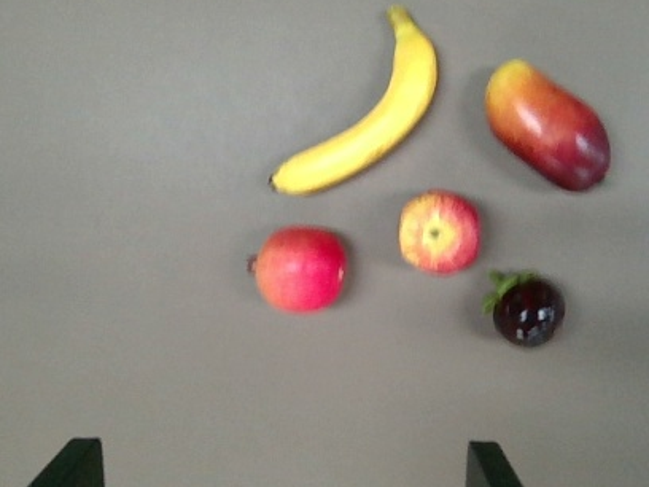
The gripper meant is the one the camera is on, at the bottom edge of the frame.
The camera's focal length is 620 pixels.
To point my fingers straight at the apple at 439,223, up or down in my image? up
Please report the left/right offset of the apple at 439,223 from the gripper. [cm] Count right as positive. 10.3
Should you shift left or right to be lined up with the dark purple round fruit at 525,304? right
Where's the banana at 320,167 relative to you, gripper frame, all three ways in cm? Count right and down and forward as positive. (0.7, -9.1, 38.1)
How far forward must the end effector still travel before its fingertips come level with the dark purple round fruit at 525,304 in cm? 33.7
